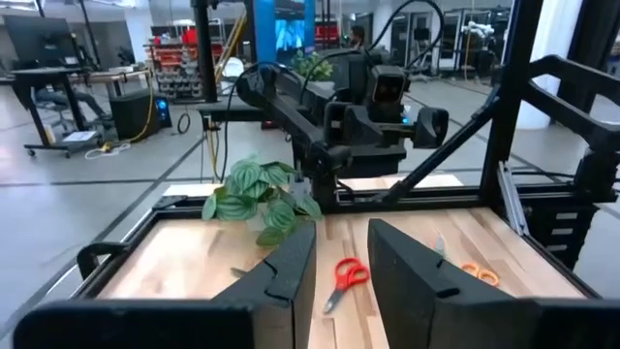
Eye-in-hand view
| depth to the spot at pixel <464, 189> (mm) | 717 |
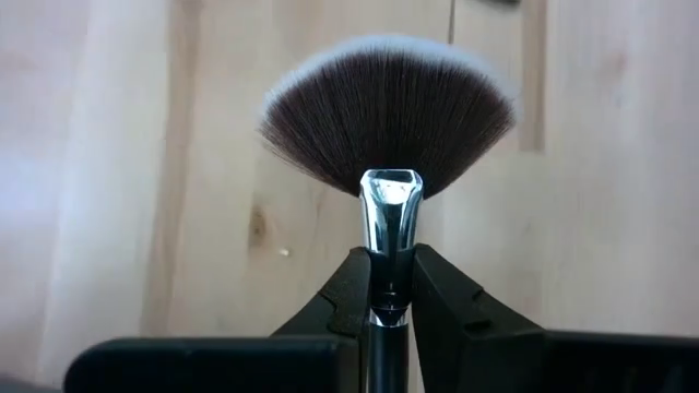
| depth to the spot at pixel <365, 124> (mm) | 94 |
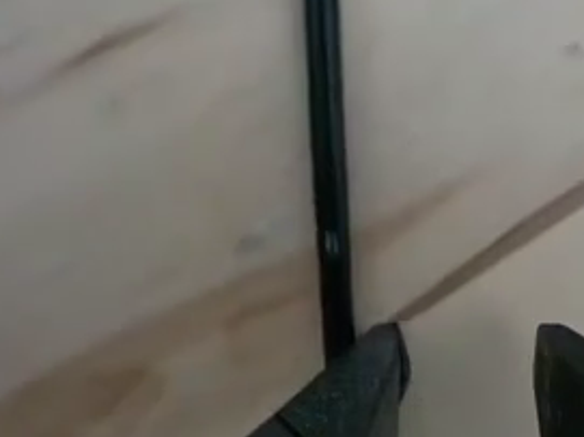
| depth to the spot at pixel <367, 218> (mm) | 89 |
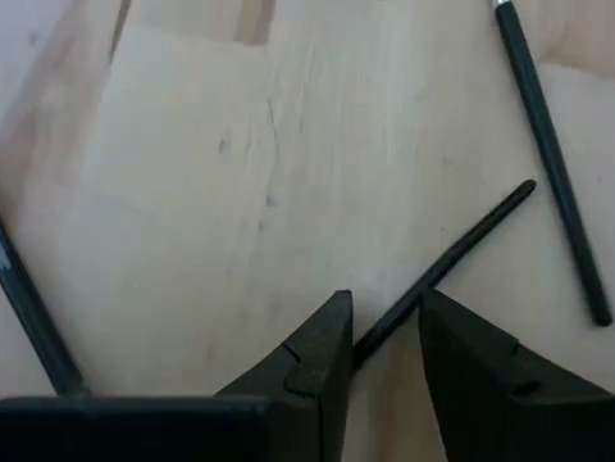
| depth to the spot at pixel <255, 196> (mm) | 109 |
